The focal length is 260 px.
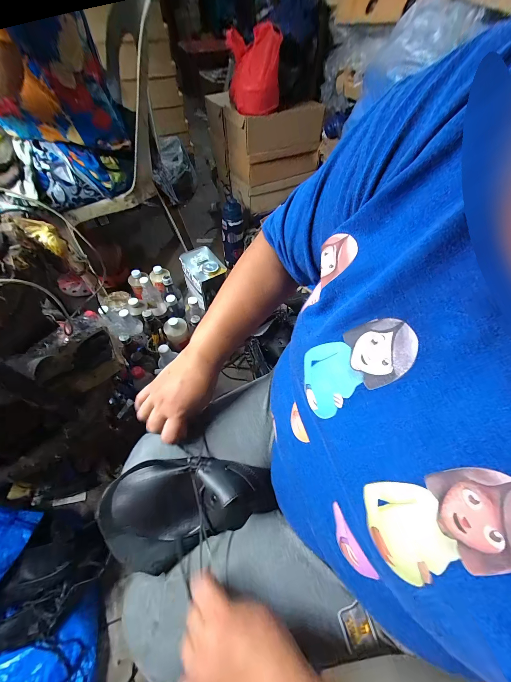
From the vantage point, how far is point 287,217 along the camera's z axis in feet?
0.973

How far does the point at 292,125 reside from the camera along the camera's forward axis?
0.906 meters

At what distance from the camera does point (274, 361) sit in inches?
27.78

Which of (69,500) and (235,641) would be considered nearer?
(235,641)

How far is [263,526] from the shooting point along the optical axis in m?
0.321

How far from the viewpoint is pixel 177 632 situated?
261mm

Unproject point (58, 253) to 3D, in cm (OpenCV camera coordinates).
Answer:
(-32.7, -14.4, 42.6)

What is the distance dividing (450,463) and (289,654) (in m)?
0.208

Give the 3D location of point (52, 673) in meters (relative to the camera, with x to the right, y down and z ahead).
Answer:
(-0.369, 0.603, 0.465)

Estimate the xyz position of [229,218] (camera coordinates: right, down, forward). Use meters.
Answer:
(-0.103, -0.474, 0.996)

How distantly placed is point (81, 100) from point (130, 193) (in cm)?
21.3

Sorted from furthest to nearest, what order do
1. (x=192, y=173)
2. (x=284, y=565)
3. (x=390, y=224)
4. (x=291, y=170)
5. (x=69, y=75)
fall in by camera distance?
(x=192, y=173), (x=291, y=170), (x=69, y=75), (x=284, y=565), (x=390, y=224)

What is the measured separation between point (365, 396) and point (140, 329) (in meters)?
0.831

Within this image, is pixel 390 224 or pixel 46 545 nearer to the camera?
pixel 390 224

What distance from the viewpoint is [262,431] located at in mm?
355

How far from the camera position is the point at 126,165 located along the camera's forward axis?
0.732 metres

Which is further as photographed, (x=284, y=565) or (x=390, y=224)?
(x=284, y=565)

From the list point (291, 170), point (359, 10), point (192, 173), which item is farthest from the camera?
point (192, 173)

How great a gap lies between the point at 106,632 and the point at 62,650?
0.277 feet

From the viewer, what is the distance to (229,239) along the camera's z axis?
103.4cm

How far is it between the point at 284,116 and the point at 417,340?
103.8cm

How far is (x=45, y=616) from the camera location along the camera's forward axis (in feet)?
1.566

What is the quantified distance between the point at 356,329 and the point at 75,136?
837 mm
